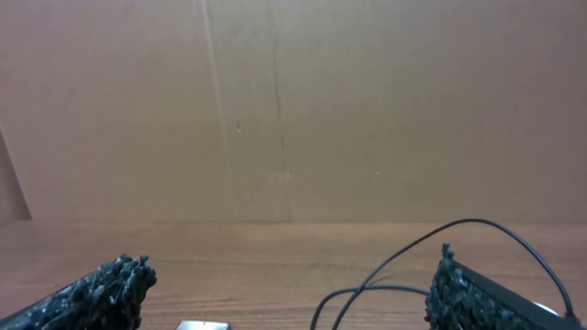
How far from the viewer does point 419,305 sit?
40.8 centimetres

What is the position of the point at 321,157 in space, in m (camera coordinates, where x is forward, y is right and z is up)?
(0.640, 0.066, 0.014)

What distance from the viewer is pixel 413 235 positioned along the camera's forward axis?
0.579m

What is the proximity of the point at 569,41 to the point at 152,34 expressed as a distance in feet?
2.571

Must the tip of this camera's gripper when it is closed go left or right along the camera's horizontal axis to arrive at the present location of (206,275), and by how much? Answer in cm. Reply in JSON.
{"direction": "left", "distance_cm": 15.1}

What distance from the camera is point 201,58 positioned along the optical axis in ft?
2.104

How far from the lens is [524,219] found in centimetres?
57.7

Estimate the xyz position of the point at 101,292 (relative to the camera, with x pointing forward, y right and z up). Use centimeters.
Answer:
(7.3, -4.7, -3.2)

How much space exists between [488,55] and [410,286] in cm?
41.7

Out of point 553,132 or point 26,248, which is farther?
point 26,248

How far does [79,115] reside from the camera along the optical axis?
2.479ft

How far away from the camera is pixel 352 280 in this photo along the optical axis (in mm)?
476

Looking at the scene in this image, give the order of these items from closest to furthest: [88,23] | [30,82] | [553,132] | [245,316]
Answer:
[245,316] → [553,132] → [88,23] → [30,82]

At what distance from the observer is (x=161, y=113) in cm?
70.0

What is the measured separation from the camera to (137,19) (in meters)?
0.650

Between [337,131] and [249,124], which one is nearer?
[337,131]

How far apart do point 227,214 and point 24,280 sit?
0.416 m

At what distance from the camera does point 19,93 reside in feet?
2.560

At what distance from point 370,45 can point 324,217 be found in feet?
1.218

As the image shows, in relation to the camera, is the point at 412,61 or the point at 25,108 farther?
the point at 25,108

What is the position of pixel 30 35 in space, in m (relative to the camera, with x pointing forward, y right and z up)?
(0.726, -0.640, 0.316)

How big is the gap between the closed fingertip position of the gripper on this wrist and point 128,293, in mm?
48

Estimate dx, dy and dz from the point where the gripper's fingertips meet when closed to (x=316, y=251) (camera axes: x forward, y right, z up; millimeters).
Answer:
(471, 50, -132)

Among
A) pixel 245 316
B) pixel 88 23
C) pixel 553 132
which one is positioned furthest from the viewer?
pixel 88 23

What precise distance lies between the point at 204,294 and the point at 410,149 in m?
0.462

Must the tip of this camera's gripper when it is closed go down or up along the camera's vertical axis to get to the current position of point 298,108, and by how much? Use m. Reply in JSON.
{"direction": "up", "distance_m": 0.150}

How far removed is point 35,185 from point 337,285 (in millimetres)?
916
